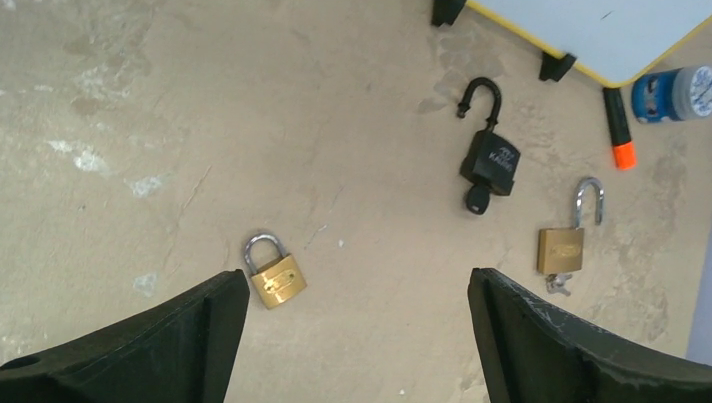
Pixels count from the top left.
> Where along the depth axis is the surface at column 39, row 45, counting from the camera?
Roughly 27.8 cm
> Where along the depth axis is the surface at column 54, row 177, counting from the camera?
Roughly 28.6 cm
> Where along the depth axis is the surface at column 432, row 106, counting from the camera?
Roughly 40.2 cm
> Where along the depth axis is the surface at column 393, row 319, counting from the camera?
Roughly 40.3 cm
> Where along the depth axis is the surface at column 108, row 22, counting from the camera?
Roughly 29.2 cm
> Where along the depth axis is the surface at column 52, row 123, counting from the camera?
Roughly 28.3 cm
